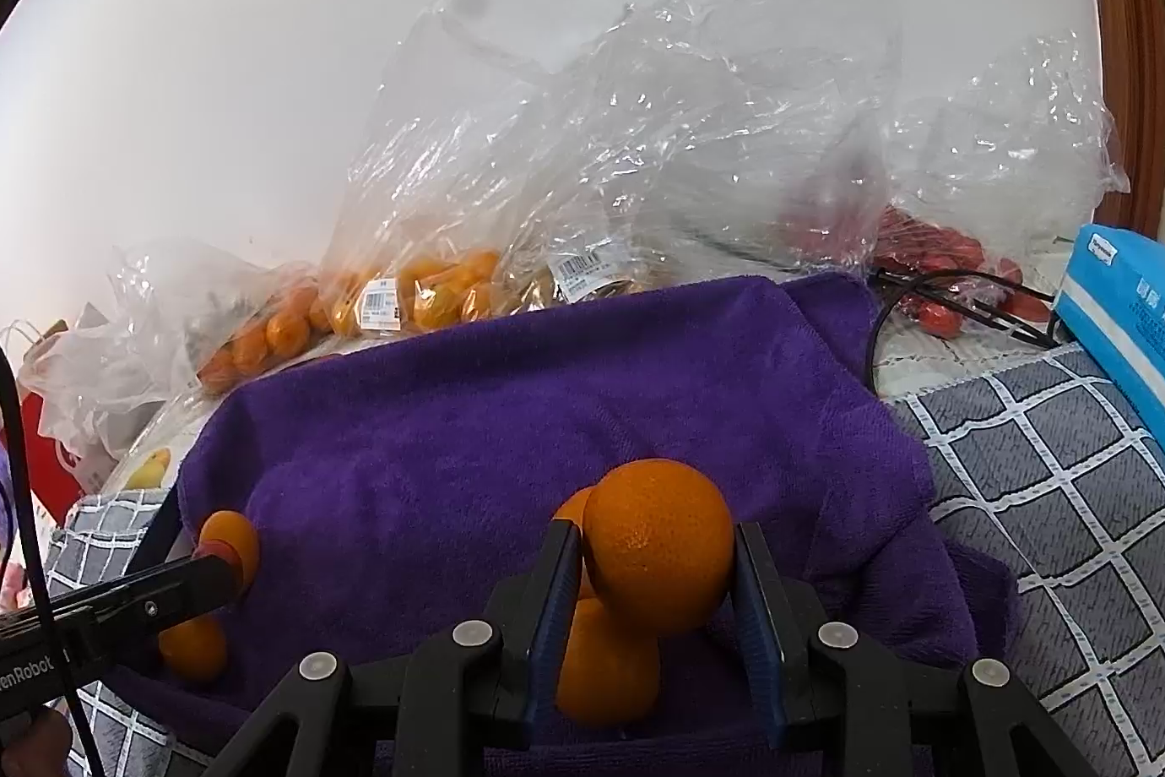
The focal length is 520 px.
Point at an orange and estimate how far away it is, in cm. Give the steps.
Position in the image: (655, 520)
Endpoints: (652, 458), (667, 634)
Size in the image = √((667 - 652)² + (634 - 458)²) = 177 px
Physical size ≈ 3.8 cm
Depth = focal length × physical size / size in the image = 520 × 3.8 / 177 = 11.2 cm
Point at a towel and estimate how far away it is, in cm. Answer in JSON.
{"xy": [407, 475], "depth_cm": 21.7}
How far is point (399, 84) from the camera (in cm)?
26.1
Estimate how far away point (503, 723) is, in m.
0.061
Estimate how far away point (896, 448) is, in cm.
13.1
